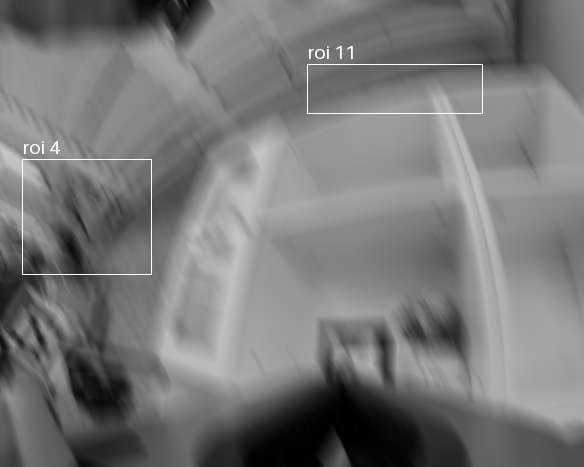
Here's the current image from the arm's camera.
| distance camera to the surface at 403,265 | 0.496 m. |
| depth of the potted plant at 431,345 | 0.307 m. |
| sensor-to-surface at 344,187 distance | 0.724 m. |
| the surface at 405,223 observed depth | 0.380 m. |
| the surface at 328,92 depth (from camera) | 1.154 m. |
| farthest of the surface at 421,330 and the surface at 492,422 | The surface at 421,330. |
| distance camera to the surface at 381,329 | 0.314 m. |
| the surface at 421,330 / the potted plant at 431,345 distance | 0.033 m. |
